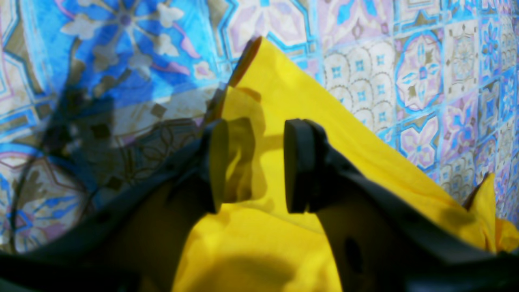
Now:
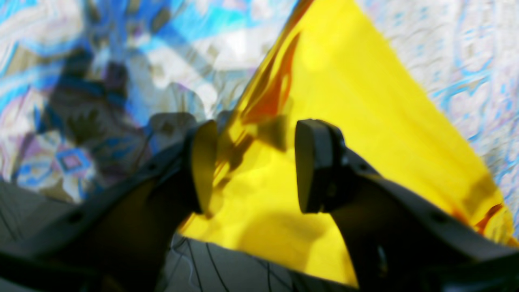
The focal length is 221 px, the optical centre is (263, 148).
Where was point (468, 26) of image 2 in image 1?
[405, 72]
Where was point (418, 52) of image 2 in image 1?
[360, 97]
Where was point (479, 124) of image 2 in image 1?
[434, 154]
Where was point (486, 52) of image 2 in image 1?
[431, 90]
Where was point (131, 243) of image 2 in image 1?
on the gripper
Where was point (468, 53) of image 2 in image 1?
[410, 94]
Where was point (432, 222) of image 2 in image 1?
on the gripper
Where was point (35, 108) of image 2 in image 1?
out of view
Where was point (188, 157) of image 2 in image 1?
on the gripper
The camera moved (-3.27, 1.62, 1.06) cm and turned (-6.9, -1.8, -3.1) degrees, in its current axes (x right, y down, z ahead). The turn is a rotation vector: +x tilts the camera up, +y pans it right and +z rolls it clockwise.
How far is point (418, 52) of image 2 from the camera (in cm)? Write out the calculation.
In image 1: (360, 97)
Lens distortion: small
With the camera's turn undone = (360, 97) rotated by (6.9, 1.8, 3.1) degrees = (376, 73)
Parallax in x = 376 - 418 = -42 px
Pixels from centre = 376 - 263 = 113 px
Depth = (focal length × move right - pixels from centre × move ahead) / parallax = (221 × (-3.27) - 113 × 1.06) / (-42) = (-722.67 - 119.78) / (-42) = -842.45 / (-42) = 20.1 cm
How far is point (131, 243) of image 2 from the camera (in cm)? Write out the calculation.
In image 1: it moves with the camera, so can't triangulate
Estimated depth ≈ 6.8 cm
